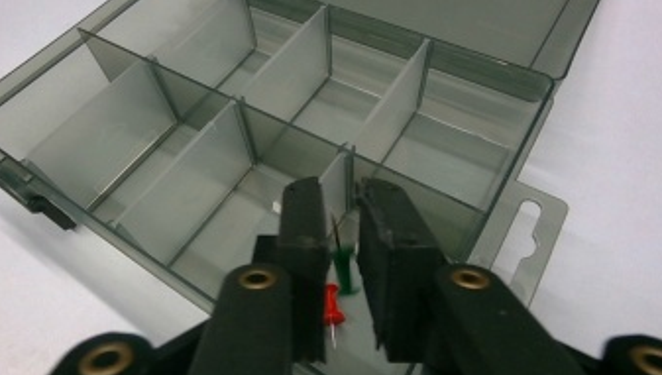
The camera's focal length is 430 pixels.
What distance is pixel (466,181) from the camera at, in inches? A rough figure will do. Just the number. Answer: 7
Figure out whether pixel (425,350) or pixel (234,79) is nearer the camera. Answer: pixel (425,350)
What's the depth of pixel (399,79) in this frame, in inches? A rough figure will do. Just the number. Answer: 6
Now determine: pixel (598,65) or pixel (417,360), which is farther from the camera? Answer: pixel (598,65)
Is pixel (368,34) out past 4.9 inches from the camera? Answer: Yes.
